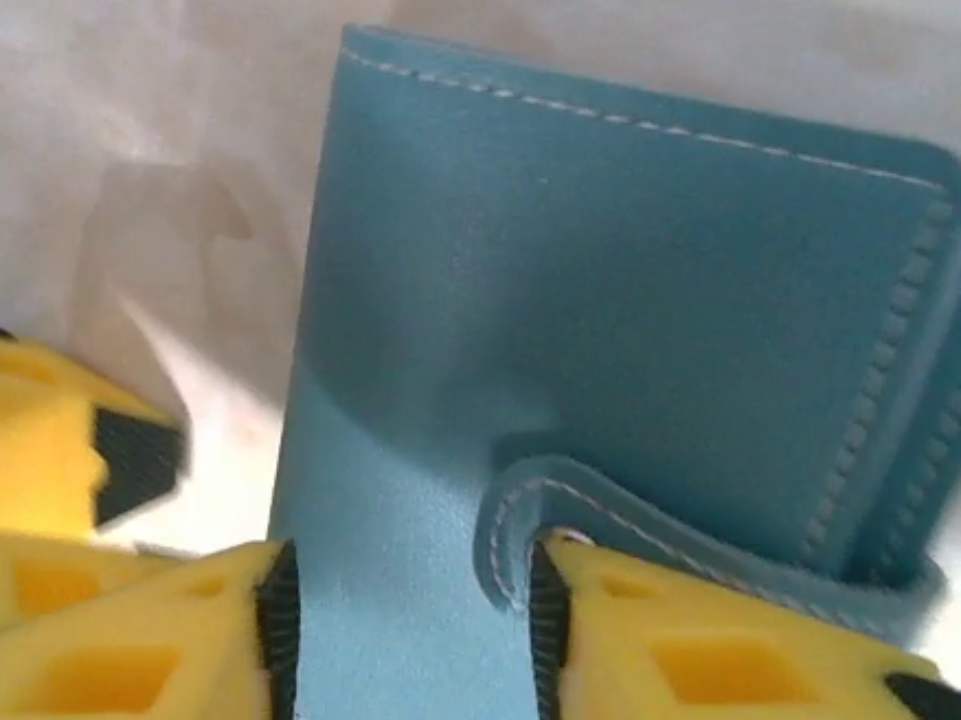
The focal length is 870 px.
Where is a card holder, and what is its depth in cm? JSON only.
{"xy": [696, 323], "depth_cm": 8.8}
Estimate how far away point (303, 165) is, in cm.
12.9
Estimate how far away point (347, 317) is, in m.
0.110
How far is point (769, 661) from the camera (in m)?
0.069
